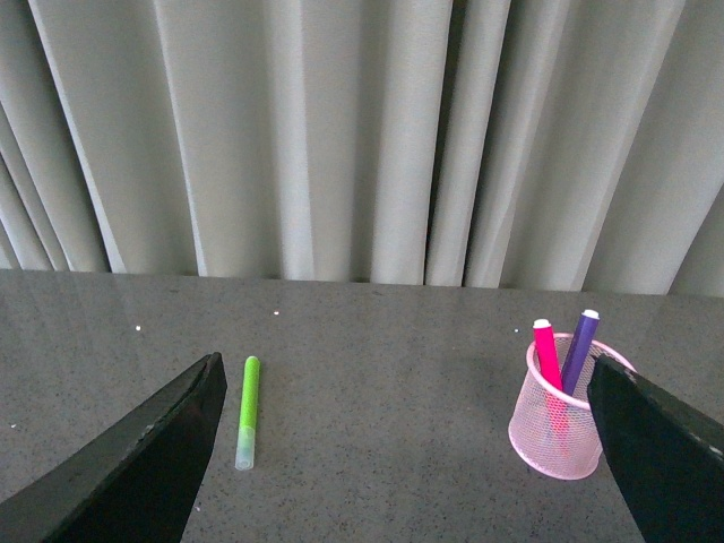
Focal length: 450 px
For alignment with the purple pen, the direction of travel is right.
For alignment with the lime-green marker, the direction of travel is left.
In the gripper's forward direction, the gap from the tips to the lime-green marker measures 0.26 m.
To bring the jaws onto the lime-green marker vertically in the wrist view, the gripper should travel 0.25 m down.
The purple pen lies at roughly 0.39 m from the camera.
